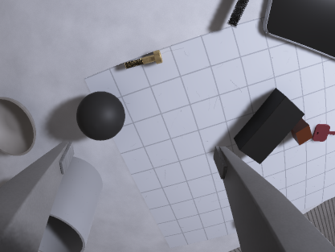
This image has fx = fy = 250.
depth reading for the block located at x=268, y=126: 0.291 meters
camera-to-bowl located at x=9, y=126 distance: 0.313 meters
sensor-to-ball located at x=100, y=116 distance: 0.255 meters
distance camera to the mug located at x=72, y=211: 0.264 meters
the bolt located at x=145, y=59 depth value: 0.272 meters
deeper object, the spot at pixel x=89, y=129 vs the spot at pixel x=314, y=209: the spot at pixel x=314, y=209
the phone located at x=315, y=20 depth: 0.254 meters
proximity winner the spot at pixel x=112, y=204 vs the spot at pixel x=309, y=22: the spot at pixel x=309, y=22
